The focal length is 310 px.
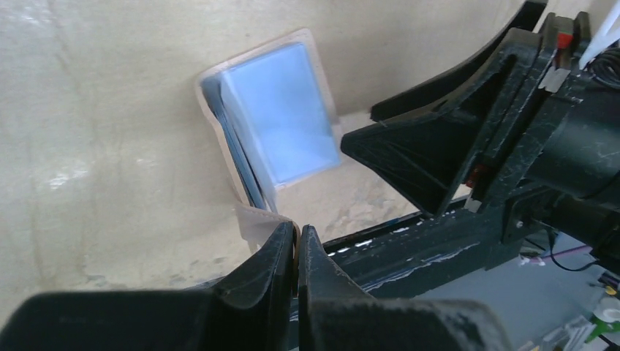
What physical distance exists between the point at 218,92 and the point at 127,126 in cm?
5.9

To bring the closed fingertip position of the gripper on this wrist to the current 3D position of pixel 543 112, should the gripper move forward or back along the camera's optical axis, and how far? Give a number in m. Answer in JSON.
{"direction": "back", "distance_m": 0.018}

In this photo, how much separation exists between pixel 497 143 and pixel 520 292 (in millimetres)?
492

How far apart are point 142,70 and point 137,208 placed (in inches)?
3.63

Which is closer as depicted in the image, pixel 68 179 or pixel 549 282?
pixel 68 179

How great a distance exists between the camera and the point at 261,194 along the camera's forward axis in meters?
0.241

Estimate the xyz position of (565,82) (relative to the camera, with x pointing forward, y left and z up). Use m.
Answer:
(0.120, -0.097, 0.037)

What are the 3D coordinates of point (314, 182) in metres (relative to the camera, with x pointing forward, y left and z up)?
(0.265, 0.001, -0.003)

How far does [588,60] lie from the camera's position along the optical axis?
119mm

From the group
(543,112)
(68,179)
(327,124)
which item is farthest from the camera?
(327,124)

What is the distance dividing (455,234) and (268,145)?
0.260 meters

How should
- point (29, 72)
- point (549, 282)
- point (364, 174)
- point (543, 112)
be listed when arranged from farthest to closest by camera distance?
point (549, 282), point (364, 174), point (29, 72), point (543, 112)

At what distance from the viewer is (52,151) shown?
181 mm

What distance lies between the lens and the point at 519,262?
1.525ft

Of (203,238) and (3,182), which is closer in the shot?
(3,182)

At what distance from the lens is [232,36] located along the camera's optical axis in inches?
7.61

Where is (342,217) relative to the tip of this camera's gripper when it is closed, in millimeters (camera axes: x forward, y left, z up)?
(147, -34, -12)

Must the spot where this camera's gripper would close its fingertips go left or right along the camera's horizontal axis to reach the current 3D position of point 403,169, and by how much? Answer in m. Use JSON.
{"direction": "right", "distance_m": 0.062}

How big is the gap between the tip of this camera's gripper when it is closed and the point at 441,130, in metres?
0.089

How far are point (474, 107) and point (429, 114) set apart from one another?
0.022 metres

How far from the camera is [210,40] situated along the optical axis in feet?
0.621

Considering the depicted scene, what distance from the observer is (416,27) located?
240 mm

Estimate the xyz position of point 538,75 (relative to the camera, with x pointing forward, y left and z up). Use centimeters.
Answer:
(11.8, -8.5, 3.9)

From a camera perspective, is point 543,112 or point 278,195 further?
point 278,195

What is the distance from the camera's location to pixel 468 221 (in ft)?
1.222

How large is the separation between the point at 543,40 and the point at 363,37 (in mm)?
131

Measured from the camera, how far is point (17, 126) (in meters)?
0.170
